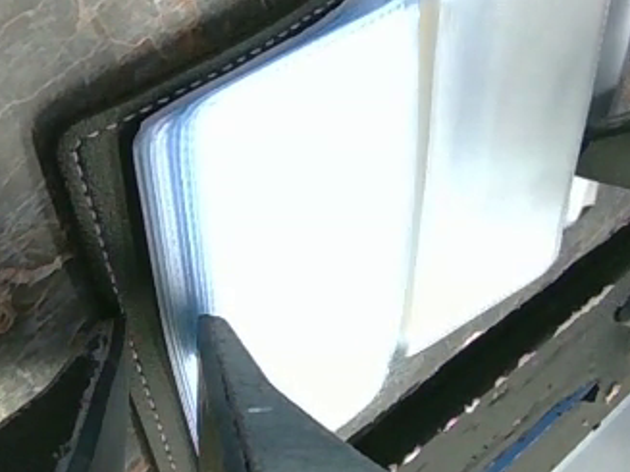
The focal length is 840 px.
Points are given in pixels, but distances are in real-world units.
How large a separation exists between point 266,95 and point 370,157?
0.113 feet

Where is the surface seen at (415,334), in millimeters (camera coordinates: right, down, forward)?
(24, 24, 213)

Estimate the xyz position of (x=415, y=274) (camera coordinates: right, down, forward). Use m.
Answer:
(0.022, 0.009, 0.198)

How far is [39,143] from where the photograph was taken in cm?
11.6

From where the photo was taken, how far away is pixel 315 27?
0.459ft

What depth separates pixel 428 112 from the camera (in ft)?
0.56

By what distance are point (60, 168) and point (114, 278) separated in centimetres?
2.2

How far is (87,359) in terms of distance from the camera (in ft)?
0.38

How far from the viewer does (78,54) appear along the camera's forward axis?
115mm

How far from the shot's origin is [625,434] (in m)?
0.52

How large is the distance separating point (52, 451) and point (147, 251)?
0.06 metres

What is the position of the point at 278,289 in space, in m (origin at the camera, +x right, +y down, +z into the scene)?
(-0.008, 0.010, 0.163)

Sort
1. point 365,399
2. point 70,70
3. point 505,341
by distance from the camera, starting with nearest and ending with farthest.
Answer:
1. point 70,70
2. point 365,399
3. point 505,341

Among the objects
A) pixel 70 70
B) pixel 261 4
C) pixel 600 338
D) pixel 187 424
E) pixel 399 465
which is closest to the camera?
pixel 70 70

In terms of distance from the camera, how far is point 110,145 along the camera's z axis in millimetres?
122

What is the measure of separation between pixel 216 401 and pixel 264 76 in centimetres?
5.5

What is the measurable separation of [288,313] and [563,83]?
0.276 feet

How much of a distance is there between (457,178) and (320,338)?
0.150 feet

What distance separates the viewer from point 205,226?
140 mm

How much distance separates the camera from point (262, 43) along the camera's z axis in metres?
0.14

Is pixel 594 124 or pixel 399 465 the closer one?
pixel 594 124

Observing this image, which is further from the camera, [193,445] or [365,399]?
[365,399]

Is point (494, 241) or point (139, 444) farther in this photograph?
point (494, 241)
